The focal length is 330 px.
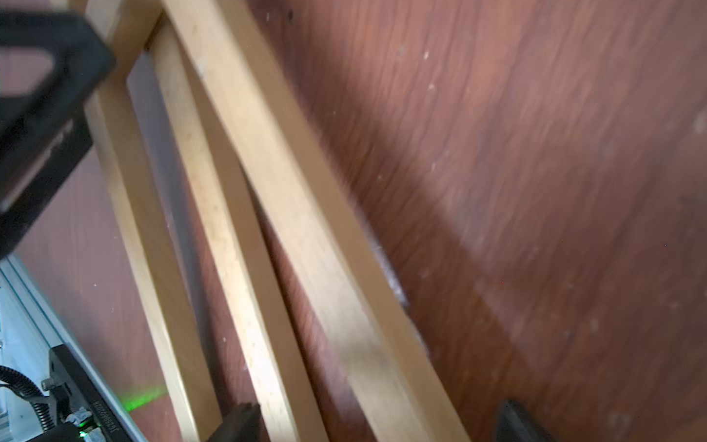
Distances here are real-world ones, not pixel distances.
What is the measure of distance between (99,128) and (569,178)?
180 mm

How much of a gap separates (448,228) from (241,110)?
6.5cm

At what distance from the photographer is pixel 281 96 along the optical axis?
0.311 feet

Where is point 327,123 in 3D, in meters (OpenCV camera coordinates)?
(-0.008, -0.030, 0.113)

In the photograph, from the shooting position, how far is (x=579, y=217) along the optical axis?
7.4cm

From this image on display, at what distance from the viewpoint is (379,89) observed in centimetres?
10.1

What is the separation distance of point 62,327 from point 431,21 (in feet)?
1.170

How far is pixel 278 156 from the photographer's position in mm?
89

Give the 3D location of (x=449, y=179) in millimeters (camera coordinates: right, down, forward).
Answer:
(27, -11, 91)

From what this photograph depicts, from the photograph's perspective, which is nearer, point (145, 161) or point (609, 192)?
point (609, 192)

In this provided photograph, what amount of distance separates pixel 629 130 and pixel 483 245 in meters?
0.040

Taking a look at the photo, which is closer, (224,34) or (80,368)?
(224,34)

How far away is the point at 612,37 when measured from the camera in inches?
2.66

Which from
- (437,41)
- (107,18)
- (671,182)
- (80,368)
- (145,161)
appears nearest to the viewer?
(671,182)

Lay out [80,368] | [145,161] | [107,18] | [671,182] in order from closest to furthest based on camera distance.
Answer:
[671,182] < [107,18] < [145,161] < [80,368]

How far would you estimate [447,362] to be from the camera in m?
0.097

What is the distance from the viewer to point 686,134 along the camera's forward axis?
0.062m

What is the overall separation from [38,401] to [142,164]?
0.286 m

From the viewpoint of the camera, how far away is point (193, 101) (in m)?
0.132

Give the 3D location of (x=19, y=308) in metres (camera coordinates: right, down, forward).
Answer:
(-0.336, 0.084, 0.359)

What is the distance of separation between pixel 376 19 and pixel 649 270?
93 millimetres

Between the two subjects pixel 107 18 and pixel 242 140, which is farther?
pixel 107 18

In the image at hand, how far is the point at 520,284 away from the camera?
8.3 centimetres
